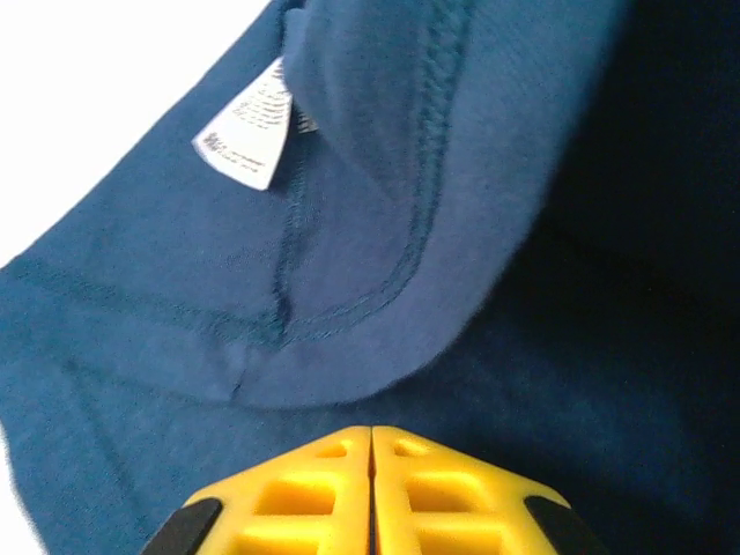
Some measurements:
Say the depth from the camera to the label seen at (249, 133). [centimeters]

15.1 centimeters.

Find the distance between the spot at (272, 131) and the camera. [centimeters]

15.0 centimeters.

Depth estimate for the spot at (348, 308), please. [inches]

5.1 inches.

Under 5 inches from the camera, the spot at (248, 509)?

Yep.

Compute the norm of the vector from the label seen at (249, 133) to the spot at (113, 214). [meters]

0.056 meters.

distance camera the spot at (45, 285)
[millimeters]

151 millimeters.

